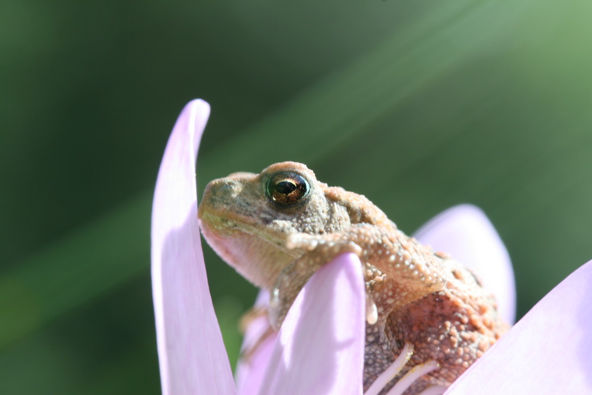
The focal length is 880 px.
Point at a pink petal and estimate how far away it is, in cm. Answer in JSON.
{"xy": [474, 250], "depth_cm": 7.2}
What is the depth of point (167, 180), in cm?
4.8
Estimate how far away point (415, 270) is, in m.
0.05
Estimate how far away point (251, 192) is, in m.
0.05
